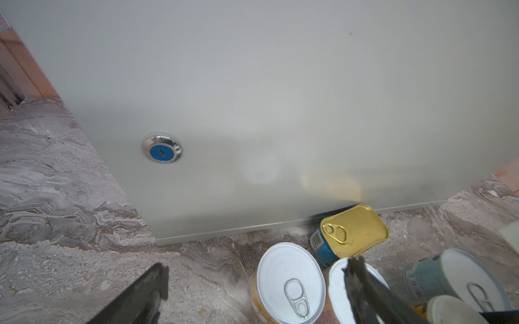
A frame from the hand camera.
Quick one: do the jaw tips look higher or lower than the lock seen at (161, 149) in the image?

lower

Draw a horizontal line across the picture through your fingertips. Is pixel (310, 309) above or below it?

below

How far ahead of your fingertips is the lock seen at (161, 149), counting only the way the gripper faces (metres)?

0.063 metres

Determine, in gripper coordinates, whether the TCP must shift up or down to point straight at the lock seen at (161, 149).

up

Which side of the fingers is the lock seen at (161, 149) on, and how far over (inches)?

left by 2.6 inches

